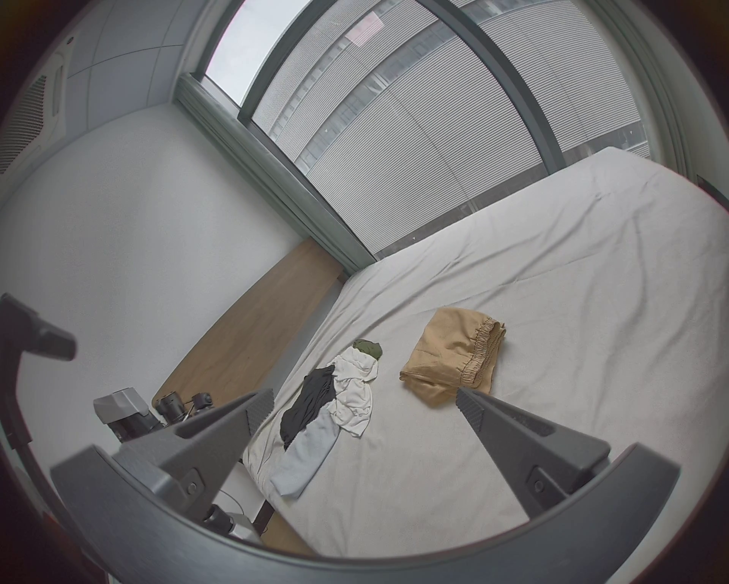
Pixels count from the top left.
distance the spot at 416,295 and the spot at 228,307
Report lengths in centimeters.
100.7cm
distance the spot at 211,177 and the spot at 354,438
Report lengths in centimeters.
176.9cm
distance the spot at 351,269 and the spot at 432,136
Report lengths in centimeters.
109.2cm
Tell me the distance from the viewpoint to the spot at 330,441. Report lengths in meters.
0.493m
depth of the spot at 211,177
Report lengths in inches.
42.8in
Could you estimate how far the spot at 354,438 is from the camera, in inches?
18.3in
